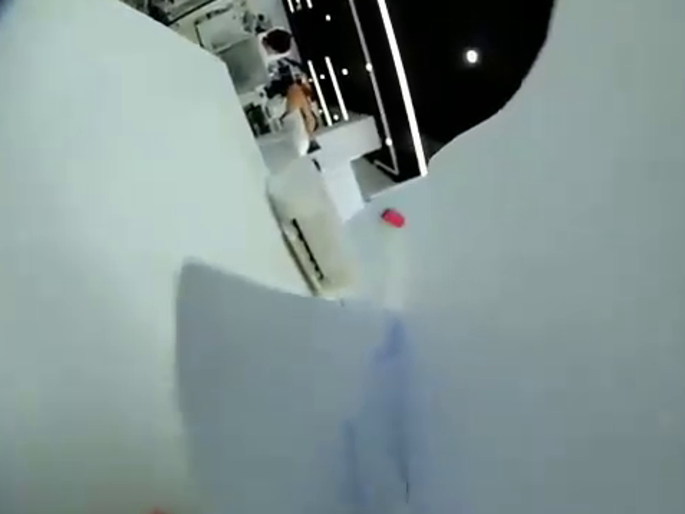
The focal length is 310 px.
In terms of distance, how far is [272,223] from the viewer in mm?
674

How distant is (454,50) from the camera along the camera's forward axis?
2.628 meters

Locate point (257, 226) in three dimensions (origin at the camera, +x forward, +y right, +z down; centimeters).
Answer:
(50.2, -14.5, -5.3)

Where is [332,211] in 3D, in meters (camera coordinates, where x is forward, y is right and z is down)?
(0.785, -0.027, -0.118)

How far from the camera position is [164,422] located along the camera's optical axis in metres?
0.106

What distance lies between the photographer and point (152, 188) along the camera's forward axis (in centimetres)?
18.7

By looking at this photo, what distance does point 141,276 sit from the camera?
0.143m

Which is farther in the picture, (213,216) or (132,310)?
(213,216)

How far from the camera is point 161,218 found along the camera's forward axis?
0.620ft

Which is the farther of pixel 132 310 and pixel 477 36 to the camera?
pixel 477 36

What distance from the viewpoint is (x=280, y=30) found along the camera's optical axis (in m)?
1.817

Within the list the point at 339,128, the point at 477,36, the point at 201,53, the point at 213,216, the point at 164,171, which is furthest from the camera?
the point at 339,128

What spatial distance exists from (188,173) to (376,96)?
18.723 ft

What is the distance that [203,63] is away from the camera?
1.518ft

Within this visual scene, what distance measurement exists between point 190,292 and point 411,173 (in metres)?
5.828

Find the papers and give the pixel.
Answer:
[590,375]

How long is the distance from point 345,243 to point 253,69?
5.835 ft

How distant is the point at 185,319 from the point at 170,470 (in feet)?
0.328
